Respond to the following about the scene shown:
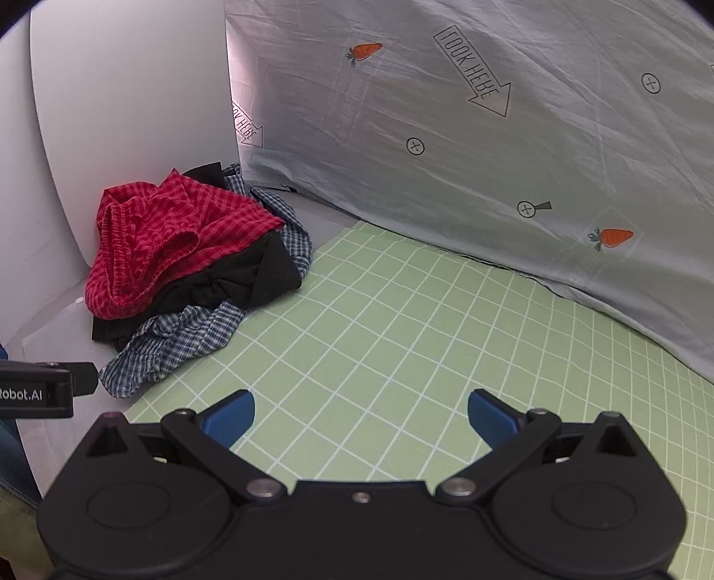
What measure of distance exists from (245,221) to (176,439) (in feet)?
1.40

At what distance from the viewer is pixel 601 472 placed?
4.9 centimetres

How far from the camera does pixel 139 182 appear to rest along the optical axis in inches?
18.25

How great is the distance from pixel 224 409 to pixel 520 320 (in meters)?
0.42

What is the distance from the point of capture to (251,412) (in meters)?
0.12

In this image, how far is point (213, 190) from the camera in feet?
1.55

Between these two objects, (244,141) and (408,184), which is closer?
(408,184)

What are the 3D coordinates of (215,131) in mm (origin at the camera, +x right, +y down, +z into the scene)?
(-301, -360, 559)

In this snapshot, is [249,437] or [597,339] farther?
[597,339]

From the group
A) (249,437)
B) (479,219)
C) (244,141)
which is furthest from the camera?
(244,141)

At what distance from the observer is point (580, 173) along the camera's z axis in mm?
357

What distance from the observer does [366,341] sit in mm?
389

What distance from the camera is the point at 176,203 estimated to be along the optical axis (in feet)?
1.33

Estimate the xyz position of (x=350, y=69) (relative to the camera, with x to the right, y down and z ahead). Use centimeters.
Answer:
(-2.1, -39.6, 44.7)

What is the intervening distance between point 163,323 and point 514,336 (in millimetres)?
451

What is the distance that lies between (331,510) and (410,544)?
0.049 feet

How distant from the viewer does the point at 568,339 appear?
0.40m

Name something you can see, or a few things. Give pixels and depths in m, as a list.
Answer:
- green grid mat (424, 335): 0.401 m
- black garment (232, 281): 0.404 m
- grey printed cloth (491, 134): 0.393 m
